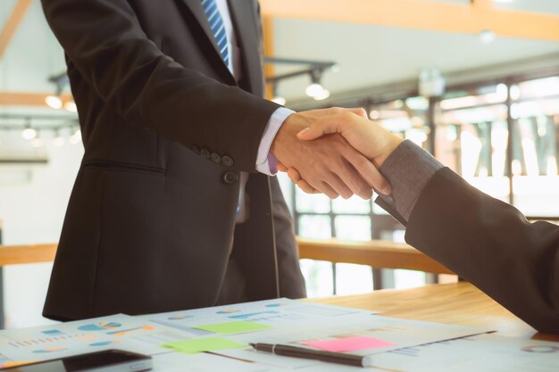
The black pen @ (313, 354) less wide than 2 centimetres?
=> yes
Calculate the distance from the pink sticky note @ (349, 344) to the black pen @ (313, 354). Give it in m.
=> 0.074 metres
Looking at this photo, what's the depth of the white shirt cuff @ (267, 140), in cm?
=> 146.0 centimetres
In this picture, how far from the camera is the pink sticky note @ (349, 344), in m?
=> 1.225 metres
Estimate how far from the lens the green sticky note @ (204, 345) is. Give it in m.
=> 1.242 metres
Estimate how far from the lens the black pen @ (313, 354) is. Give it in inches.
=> 45.8 inches
